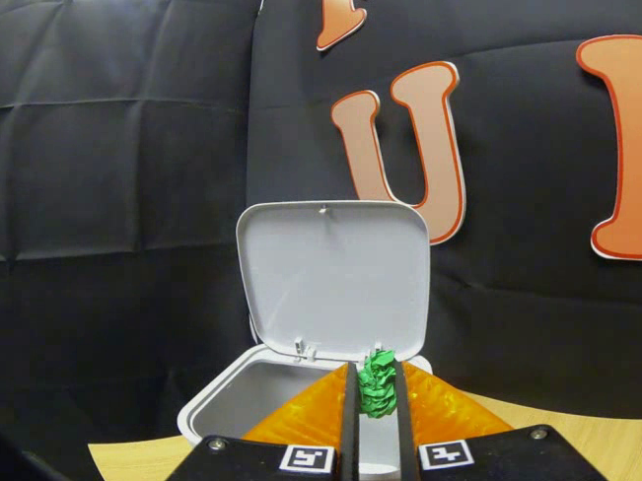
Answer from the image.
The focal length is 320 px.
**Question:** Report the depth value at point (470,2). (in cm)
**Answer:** 30.9 centimeters or so.

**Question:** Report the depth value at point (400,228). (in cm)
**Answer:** 28.7 centimeters or so.

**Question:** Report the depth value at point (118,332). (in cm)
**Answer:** 69.9 centimeters or so.

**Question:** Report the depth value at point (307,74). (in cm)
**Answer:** 63.1 centimeters or so.

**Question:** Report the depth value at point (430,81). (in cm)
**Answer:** 37.0 centimeters or so.

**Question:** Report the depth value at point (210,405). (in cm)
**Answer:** 24.7 centimeters or so.

